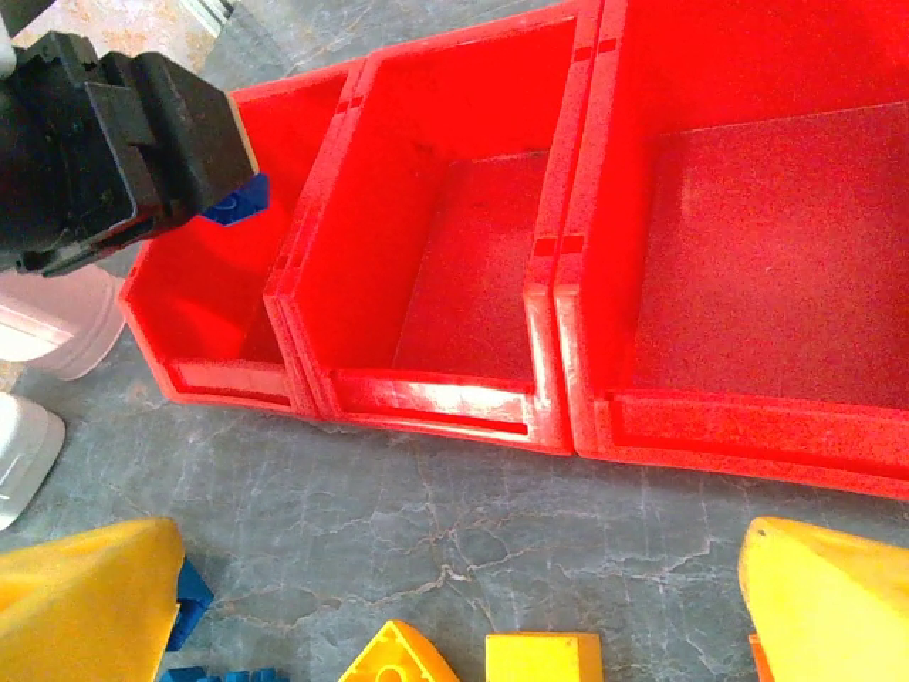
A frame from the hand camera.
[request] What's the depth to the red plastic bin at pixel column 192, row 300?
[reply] 32.2 cm
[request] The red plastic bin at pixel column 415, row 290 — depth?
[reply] 30.3 cm
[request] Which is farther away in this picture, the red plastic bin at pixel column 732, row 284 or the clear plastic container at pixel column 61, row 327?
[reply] the clear plastic container
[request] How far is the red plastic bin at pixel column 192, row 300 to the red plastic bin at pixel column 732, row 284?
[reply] 28.4 cm
